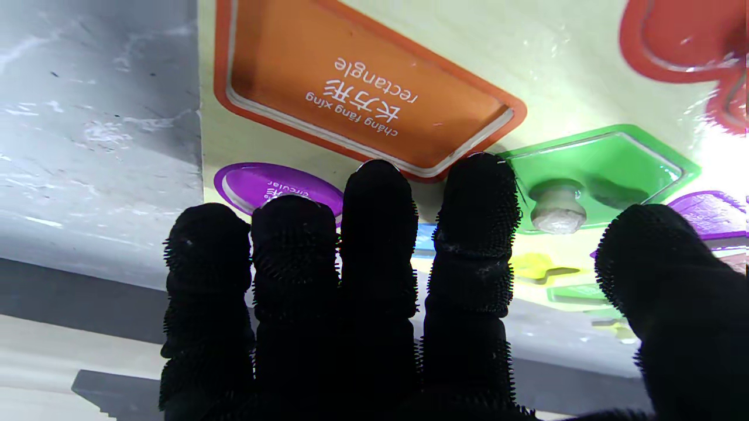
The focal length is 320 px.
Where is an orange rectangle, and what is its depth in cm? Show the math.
Location: (323, 75)
Edges: (217, 31), (499, 137)
Span in pixels = √((499 − 217)² + (137 − 31)²) = 301 px
Actual span ≈ 6.4 cm
Distance = focal length × actual span / span in pixels = 320 × 6.4 / 301 = 6.8 cm
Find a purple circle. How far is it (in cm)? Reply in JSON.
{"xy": [248, 182], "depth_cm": 10.9}
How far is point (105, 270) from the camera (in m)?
0.334
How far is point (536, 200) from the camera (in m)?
0.096
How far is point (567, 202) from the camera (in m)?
0.087
